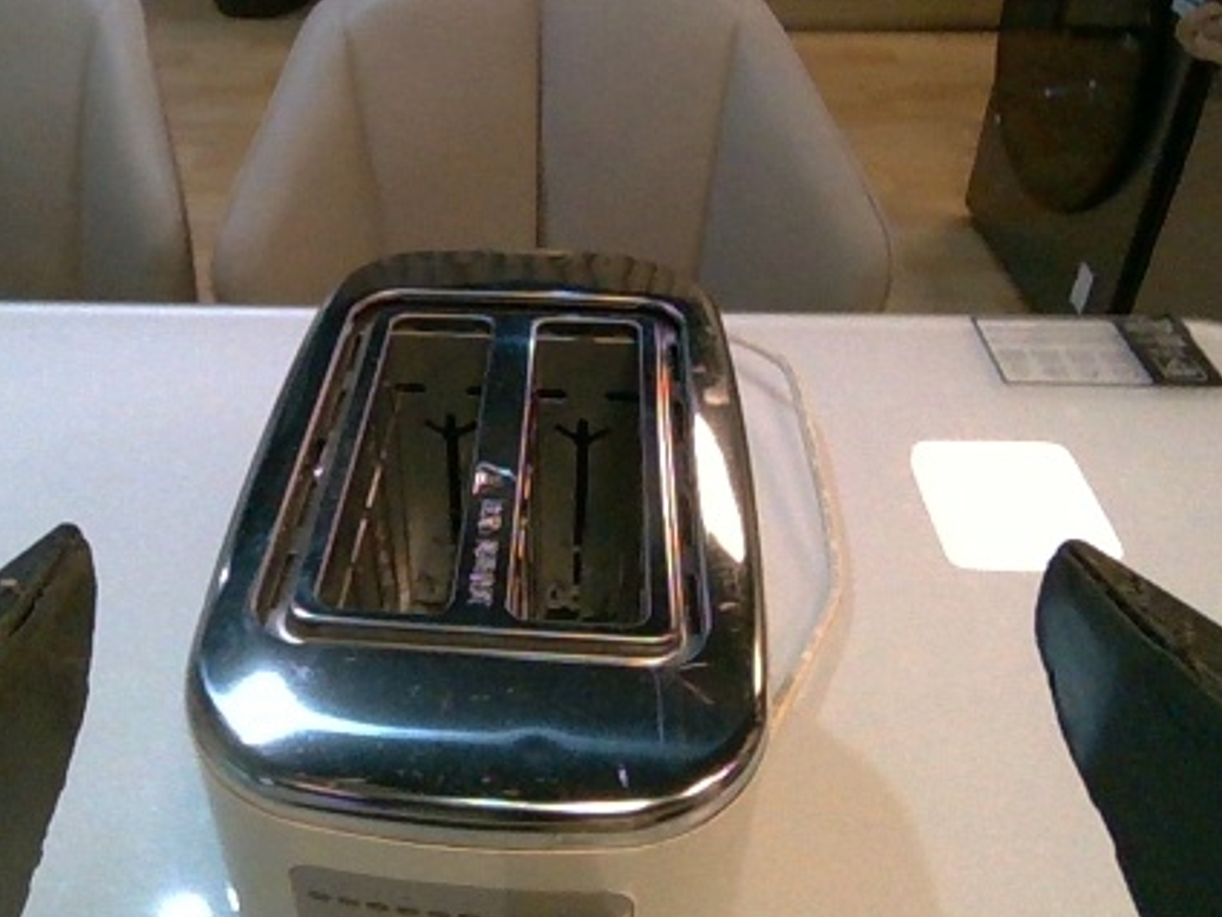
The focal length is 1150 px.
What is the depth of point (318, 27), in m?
0.87
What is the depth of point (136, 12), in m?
0.92
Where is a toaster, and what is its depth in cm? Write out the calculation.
Pixel: (479, 661)
Opposite edges: (200, 624), (762, 624)
Size in pixels = 762 - 200 = 562 px
Real size ~ 14.5 cm
Distance = focal length * real size / size in pixels = 1150 * 14.5 / 562 = 29.7 cm
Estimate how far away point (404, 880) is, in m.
0.27
